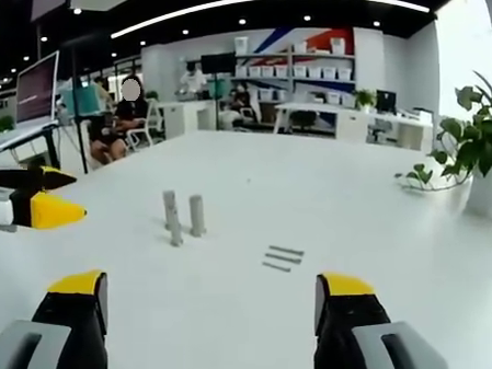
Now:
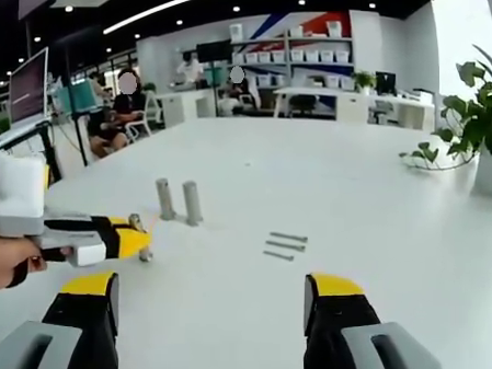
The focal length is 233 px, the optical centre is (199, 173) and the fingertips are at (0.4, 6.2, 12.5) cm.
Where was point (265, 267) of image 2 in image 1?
[264, 278]
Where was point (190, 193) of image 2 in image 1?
[195, 206]
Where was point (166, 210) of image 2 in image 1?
[170, 221]
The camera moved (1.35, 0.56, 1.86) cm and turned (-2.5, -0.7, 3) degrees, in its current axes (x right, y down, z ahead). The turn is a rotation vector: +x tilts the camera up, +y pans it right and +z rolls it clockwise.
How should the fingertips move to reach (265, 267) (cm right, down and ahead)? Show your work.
Same point in image 1: (264, 278)
Lens distortion: too large to triangulate
Depth by eye ~ 24.5 cm
Right of the camera ~ 7.6 cm
Down from the camera ~ 10.9 cm
From the fingertips = (right, down, depth) - fingertips = (7.6, 10.9, 24.5) - (0.4, 6.2, 12.5) = (7.2, 4.7, 12.0) cm
Between the fingers? no
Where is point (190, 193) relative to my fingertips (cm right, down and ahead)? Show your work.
Same point in image 1: (195, 206)
Lens distortion: small
Without the rotation = (195, 206) rotated by (2.5, 0.7, -3) degrees = (199, 196)
Disparity in x = 199 - 190 = 9 px, too small to triangulate
Depth by eye ~ 32.2 cm
Right of the camera = (x - centre x) * depth / focal length = (190 - 199) * 32.2 / 233 = -1.2 cm
Down from the camera = (y - centre y) * depth / focal length = (193 - 173) * 32.2 / 233 = 2.8 cm
From the fingertips = (right, down, depth) - fingertips = (-1.2, 2.8, 32.2) - (0.4, 6.2, 12.5) = (-1.6, -3.4, 19.7) cm
Between the fingers? no
